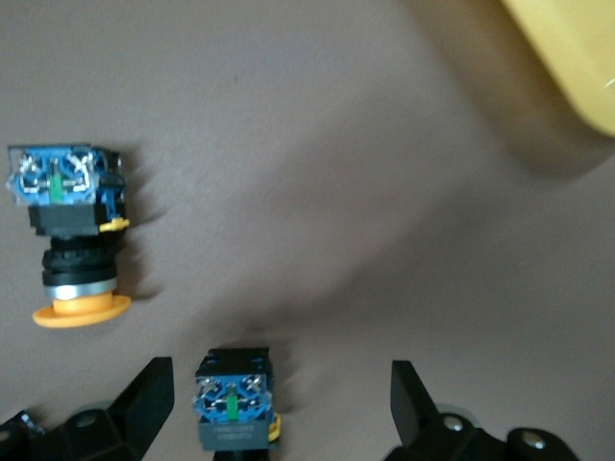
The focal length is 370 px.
Q1. Sideways and up-down adjustment to point the claw at the yellow-capped button located at [233, 399]?
A1. 2.5 centimetres to the left, 1.9 centimetres down

Q2. How far must I translate sideways so my jaws align with the yellow tray located at [567, 66]?
A2. 11.8 centimetres to the right

Q3. Let me know the depth of the yellow-capped button located at [233, 399].
A3. 17.3 centimetres

Q4. How far back from the lens is the yellow tray located at [567, 66]?
A4. 15.3 centimetres

Q5. How far above or below the gripper's pointing line is the yellow tray located at [567, 66] in the wrist camera image?
A5. 12.9 centimetres up

